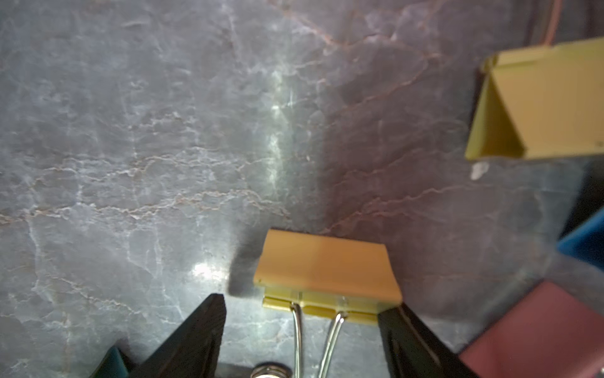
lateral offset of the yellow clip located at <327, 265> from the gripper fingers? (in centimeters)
right 1.1

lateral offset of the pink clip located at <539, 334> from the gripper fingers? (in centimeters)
right 9.4

